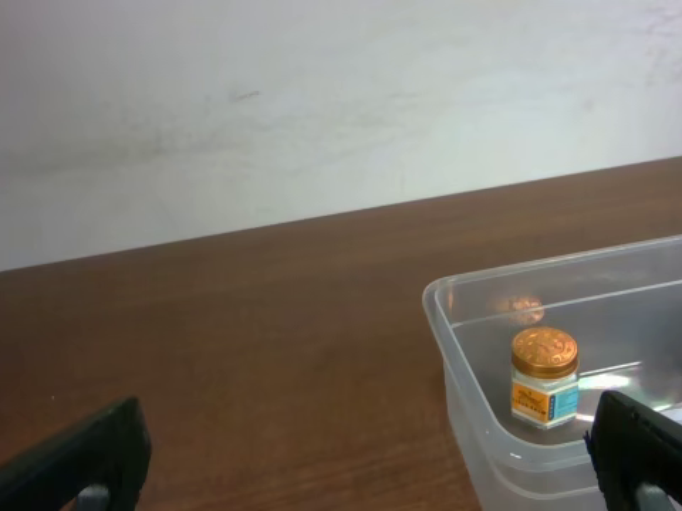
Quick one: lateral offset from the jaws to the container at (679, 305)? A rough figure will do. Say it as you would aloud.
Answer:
Eight inches to the right
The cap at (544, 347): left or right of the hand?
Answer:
Right
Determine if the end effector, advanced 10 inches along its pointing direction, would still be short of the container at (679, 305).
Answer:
Nope
